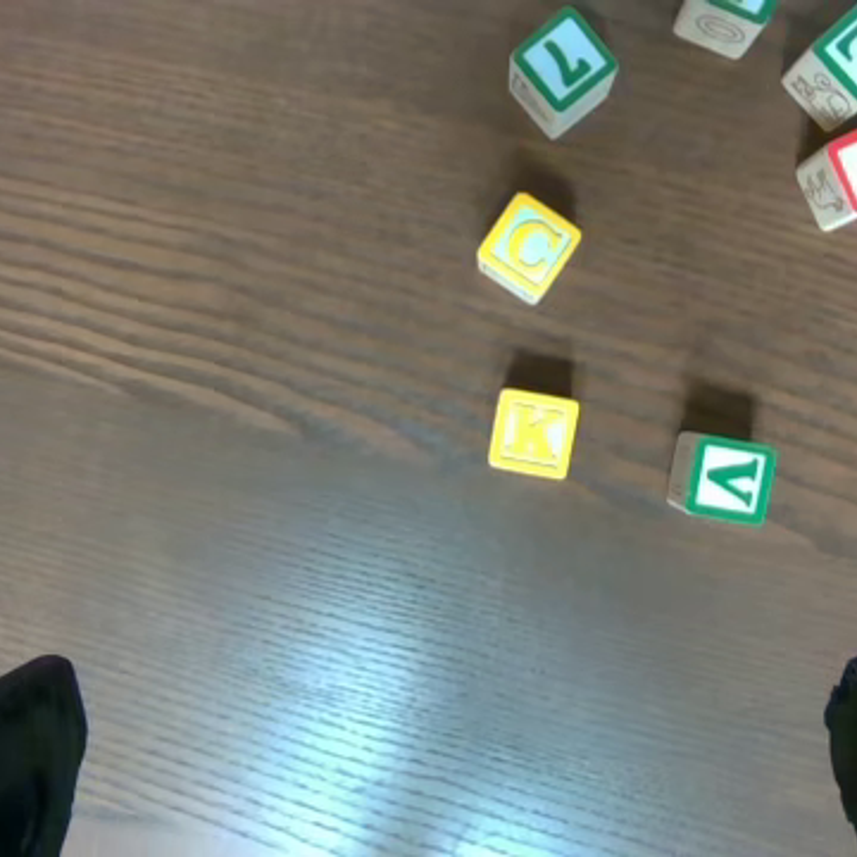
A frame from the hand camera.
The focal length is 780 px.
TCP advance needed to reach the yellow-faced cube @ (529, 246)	0.221 meters
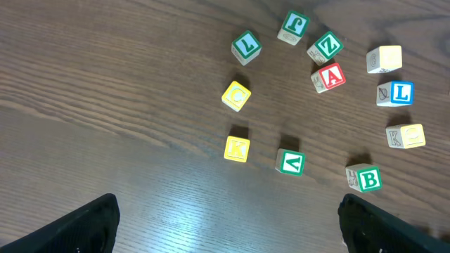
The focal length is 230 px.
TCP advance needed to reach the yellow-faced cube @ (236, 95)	0.221 meters
